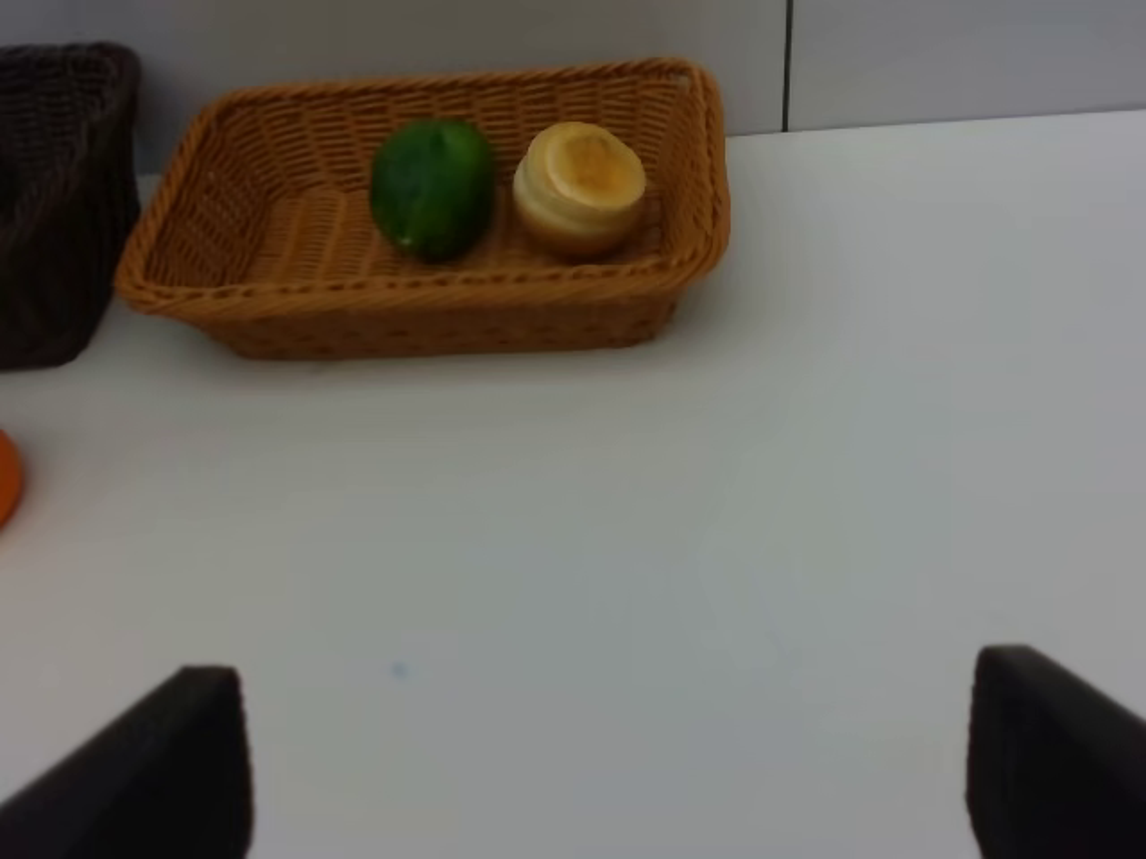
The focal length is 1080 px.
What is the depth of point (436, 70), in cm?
64.1
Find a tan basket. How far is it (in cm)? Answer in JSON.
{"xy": [256, 246], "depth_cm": 62.2}
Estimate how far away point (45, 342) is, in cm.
56.7
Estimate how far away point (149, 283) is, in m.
0.511
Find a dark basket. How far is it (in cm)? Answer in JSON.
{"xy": [68, 201], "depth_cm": 53.3}
